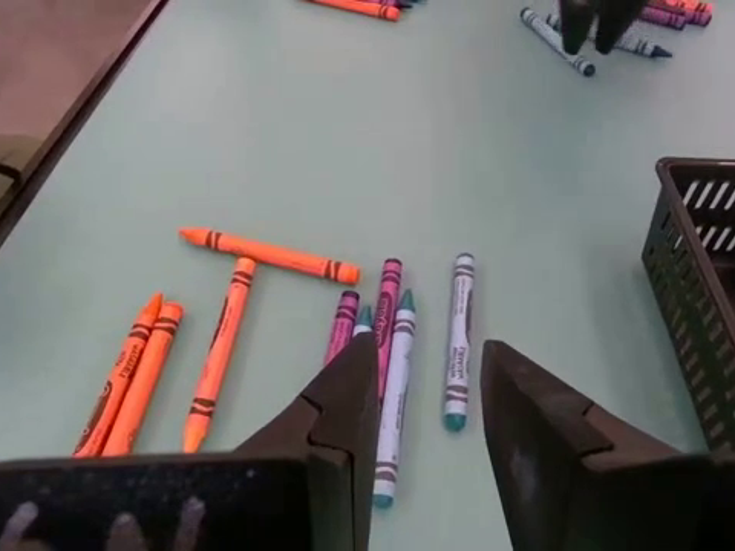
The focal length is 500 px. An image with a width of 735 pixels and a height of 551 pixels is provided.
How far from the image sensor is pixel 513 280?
0.761ft

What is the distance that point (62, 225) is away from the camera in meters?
0.25

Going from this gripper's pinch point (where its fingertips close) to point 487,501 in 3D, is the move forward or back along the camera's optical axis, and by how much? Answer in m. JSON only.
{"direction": "forward", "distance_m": 0.064}

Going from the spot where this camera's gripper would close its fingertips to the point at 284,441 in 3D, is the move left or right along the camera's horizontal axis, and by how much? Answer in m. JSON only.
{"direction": "left", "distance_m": 0.026}

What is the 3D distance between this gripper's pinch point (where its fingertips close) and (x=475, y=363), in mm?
104

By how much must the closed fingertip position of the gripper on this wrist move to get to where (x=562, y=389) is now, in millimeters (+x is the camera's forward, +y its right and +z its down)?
(-31, 16, 0)

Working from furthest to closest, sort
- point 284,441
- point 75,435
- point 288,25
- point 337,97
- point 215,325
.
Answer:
point 288,25, point 337,97, point 215,325, point 75,435, point 284,441

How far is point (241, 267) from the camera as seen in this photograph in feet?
0.75

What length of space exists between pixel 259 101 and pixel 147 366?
18.2cm

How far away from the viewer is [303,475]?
0.04 metres

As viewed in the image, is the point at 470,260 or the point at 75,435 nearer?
the point at 75,435

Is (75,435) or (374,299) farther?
(374,299)

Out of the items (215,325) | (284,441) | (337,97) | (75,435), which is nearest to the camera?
(284,441)

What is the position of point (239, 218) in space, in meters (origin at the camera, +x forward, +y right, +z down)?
(0.255, -0.065, -0.029)

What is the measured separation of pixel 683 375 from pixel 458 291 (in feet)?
0.33

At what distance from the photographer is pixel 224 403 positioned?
7.73 inches

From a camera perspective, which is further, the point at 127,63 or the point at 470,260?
the point at 127,63

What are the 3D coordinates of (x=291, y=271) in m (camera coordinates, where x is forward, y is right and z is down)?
(0.236, -0.035, -0.002)

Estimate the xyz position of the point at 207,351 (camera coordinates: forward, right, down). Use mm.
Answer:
(211, -67, 32)

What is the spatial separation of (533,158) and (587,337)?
0.12 metres

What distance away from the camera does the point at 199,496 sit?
1.42 inches

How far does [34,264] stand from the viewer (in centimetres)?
23.6

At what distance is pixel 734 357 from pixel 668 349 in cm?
5.4

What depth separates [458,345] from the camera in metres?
0.21

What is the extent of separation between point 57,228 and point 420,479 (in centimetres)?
20.9

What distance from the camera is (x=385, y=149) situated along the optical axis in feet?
0.94

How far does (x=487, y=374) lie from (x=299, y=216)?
0.590 ft
